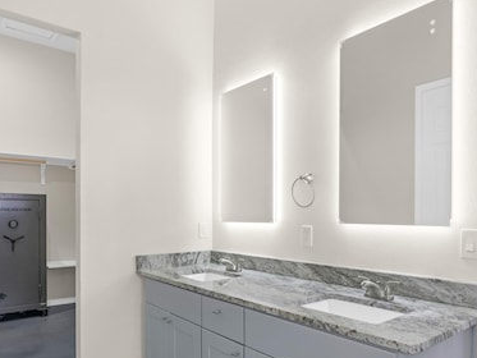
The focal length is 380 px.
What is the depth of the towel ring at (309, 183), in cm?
243.0
